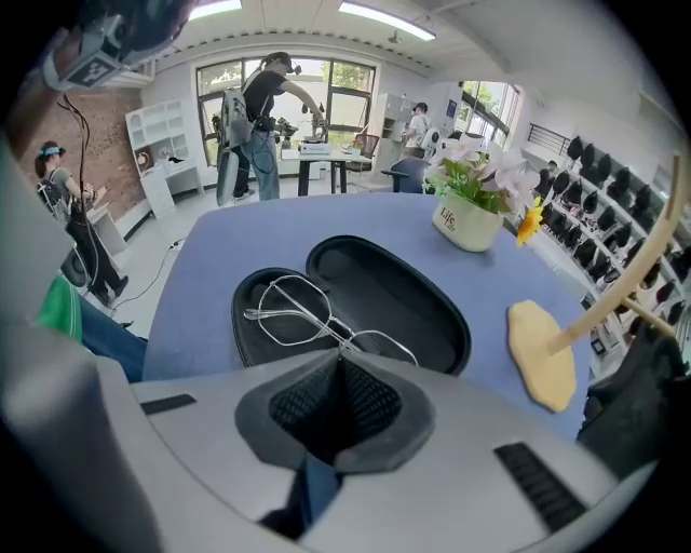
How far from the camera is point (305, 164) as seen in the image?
1.27 meters

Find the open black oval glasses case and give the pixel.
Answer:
(402,288)

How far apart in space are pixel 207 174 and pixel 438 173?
4.48 meters

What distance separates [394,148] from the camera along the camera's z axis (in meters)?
2.98

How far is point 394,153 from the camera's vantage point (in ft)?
10.07

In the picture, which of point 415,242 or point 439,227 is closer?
point 415,242

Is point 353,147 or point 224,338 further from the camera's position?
point 353,147

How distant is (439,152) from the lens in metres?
0.20

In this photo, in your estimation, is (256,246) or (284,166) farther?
(284,166)

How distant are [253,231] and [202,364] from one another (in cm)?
20.1

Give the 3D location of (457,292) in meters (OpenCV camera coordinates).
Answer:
(0.146, 0.025, 0.183)

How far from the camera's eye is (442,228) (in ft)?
0.92

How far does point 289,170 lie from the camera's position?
3.14 m

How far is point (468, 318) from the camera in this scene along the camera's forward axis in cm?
15.7

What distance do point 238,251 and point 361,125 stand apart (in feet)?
14.78

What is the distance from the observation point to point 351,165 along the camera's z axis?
279.7 cm

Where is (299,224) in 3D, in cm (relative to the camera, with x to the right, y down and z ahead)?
(-7.3, -8.1, 26.2)

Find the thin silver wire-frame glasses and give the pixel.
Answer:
(294,309)

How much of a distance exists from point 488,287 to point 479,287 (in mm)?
19
